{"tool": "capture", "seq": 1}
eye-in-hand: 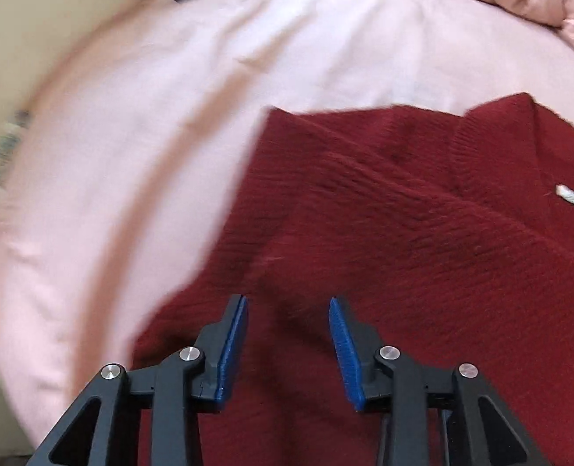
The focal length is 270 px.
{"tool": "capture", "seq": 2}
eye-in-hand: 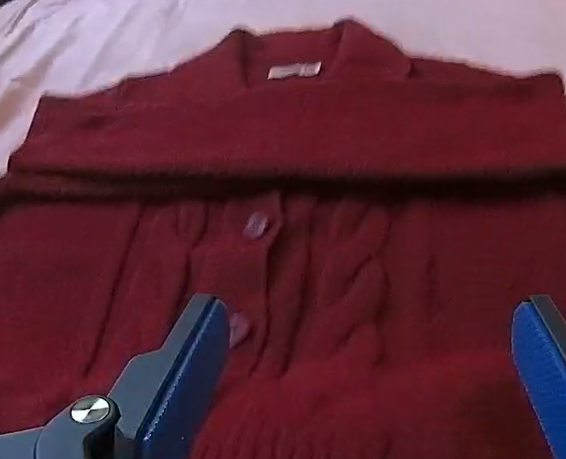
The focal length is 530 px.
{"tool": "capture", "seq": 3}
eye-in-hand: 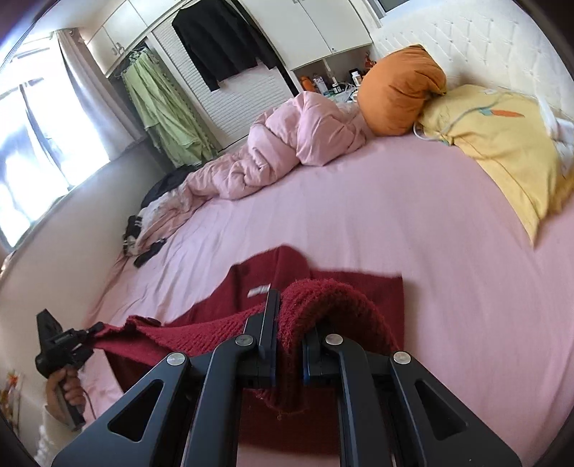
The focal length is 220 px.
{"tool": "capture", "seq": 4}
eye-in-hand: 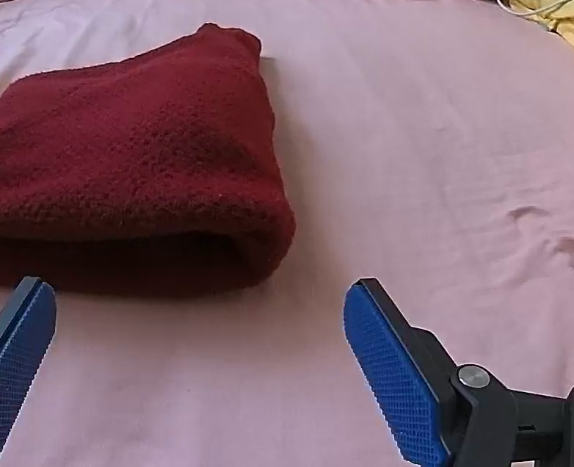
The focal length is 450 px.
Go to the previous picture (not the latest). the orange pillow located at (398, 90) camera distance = 46.3 cm
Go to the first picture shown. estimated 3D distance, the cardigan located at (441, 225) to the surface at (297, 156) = 9.7 cm
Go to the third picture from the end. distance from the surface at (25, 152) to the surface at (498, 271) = 39.8 cm
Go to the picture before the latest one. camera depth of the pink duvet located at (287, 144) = 73.8 cm
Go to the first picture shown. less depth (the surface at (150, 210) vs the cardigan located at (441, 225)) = The cardigan located at (441, 225)
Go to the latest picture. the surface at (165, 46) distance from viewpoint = 40.9 cm
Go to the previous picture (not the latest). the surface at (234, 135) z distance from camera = 148.9 cm
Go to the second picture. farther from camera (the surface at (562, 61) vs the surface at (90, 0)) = The surface at (90, 0)
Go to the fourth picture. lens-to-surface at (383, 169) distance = 37.3 cm
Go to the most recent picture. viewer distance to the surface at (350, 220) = 32.6 cm
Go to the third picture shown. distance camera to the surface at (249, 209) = 74.0 cm
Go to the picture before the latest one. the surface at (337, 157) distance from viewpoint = 69.9 cm
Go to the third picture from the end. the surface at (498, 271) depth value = 29.8 cm
